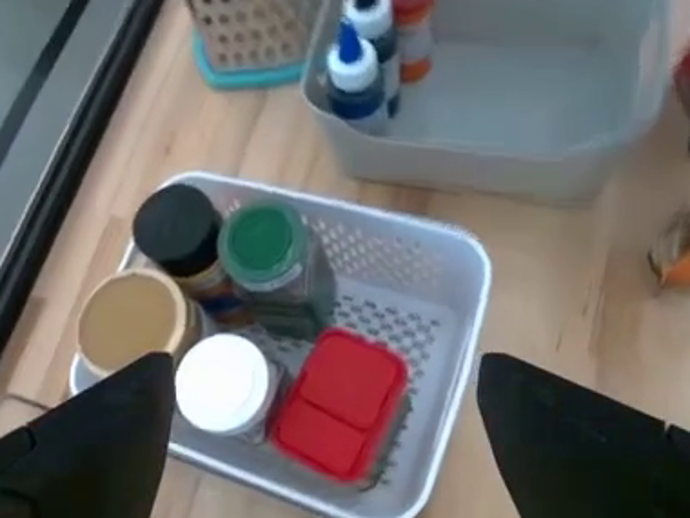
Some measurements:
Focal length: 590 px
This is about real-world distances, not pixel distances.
straight-line distance the point at [64, 79] to the point at [612, 493]: 196.3 centimeters.
straight-line distance the point at [442, 109] to the point at [411, 84]: 3.3 centimeters.
straight-line distance the point at [202, 142] to the point at [689, 108]: 33.7 centimeters.
